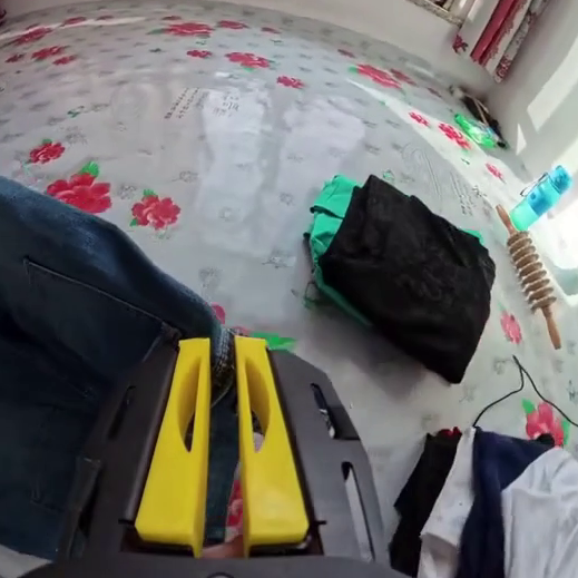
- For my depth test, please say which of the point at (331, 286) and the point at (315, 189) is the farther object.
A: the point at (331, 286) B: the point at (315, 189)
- B
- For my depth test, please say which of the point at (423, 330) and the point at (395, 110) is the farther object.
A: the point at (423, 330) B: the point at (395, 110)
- B
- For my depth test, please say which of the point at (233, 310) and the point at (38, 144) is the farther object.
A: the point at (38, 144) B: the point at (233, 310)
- A
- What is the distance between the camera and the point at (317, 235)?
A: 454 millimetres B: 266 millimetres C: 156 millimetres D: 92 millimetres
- A
